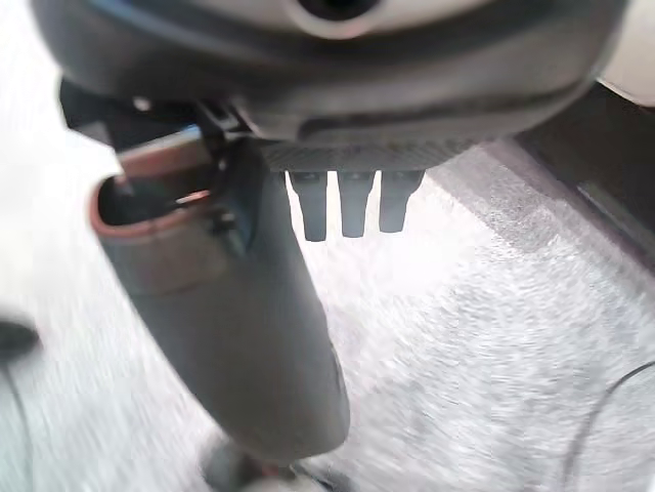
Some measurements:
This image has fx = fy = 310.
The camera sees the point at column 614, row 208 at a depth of 52.1 cm.
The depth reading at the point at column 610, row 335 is 48.2 cm.
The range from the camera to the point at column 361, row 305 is 49.3 cm.
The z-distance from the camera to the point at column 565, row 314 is 49.5 cm.
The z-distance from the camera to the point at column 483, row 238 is 55.1 cm.
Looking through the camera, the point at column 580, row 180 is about 55.0 cm away.
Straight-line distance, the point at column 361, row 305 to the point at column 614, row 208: 45.9 cm.
